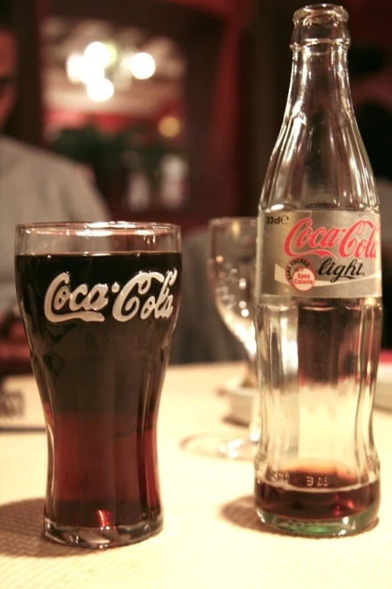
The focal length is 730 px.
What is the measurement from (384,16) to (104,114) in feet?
16.9

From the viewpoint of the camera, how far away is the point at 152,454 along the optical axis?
0.52 meters

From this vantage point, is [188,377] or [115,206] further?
[115,206]

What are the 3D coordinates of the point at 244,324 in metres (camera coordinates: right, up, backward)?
(0.05, -0.03, -0.80)

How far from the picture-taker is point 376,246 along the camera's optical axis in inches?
19.9

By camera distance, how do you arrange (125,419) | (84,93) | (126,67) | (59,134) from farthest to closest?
(84,93) → (126,67) → (59,134) → (125,419)

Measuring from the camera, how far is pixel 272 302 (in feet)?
1.71

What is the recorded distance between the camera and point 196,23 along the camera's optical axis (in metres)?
3.27

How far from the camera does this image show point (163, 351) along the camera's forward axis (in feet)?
1.71

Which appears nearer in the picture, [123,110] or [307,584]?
[307,584]

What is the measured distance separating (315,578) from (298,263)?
7.8 inches

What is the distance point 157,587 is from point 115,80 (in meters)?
4.41

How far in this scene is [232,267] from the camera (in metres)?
0.79

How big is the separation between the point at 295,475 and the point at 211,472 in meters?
0.15

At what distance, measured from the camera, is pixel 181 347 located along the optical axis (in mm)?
1946

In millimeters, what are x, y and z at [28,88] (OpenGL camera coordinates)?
(-601, 738, -2609)

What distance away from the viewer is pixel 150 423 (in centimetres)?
53

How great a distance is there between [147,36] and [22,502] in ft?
11.5

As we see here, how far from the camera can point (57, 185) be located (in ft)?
8.54

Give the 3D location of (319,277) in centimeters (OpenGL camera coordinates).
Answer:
(8, 1, -49)

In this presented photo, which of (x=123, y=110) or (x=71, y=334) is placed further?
(x=123, y=110)

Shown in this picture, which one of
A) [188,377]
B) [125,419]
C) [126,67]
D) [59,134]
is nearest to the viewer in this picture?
[125,419]

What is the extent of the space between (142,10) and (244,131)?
2.21ft
